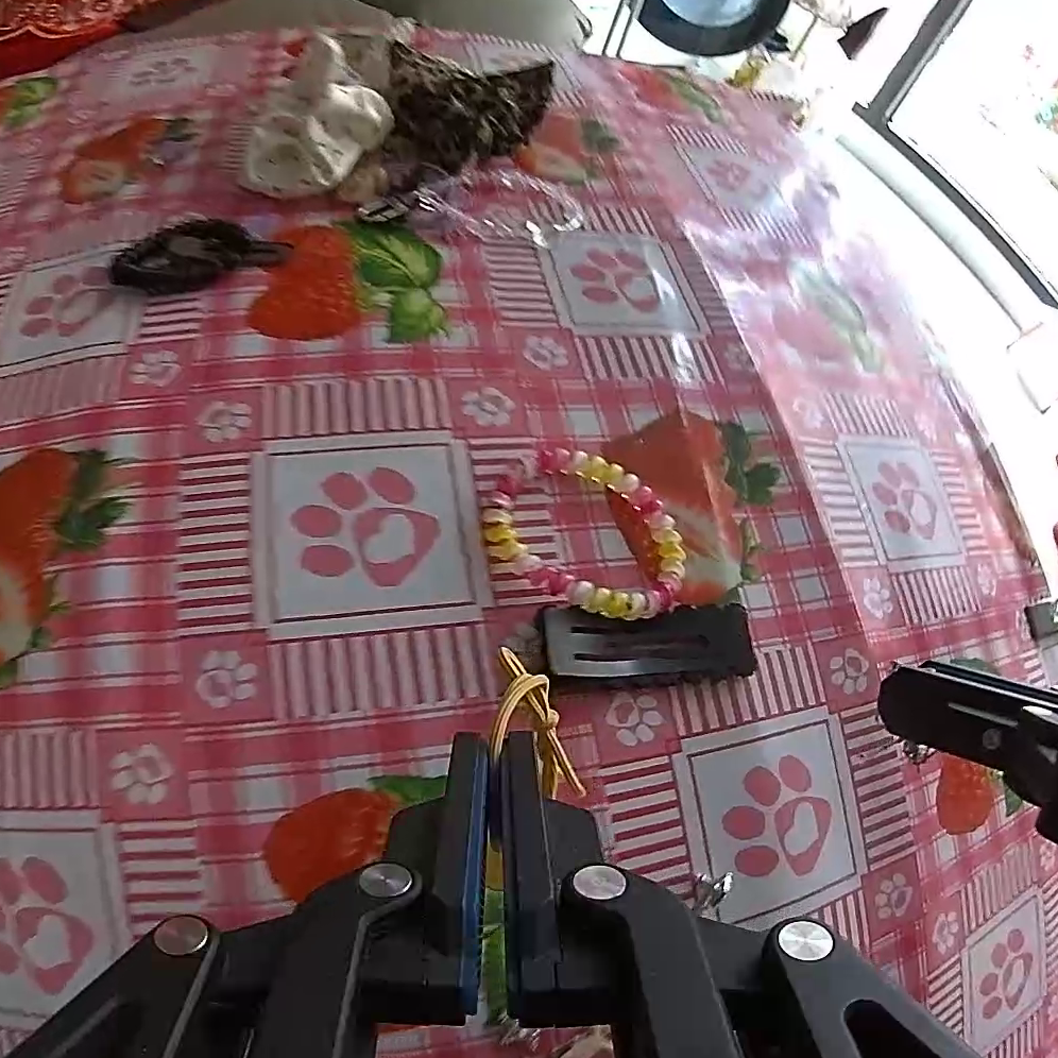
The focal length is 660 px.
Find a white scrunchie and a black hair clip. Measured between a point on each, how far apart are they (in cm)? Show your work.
White scrunchie: at (320, 122), depth ≈ 24.6 cm
Black hair clip: at (650, 649), depth ≈ 21.4 cm
Difference across the image ≈ 27.5 cm
Depth difference = 24.6 - 21.4 = 3.2 cm
Total distance = sqrt(difference across the image^2 + depth difference^2) = sqrt(27.5^2 + 3.2^2) = 27.7 cm
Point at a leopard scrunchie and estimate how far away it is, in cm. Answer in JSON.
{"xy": [470, 105], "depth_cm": 27.7}
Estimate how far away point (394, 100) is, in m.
0.268
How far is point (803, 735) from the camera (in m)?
0.221
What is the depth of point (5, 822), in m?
0.154
